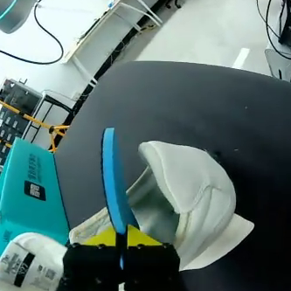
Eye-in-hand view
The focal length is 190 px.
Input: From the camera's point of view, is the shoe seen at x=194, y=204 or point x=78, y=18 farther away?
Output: Point x=78, y=18
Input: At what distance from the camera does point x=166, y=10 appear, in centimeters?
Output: 260.2 cm
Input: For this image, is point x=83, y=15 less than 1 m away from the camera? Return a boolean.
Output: False
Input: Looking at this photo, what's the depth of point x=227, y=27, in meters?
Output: 1.434 m
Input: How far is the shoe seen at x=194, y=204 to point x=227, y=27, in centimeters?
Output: 198.3 cm
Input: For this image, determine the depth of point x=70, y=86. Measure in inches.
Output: 108.9 in
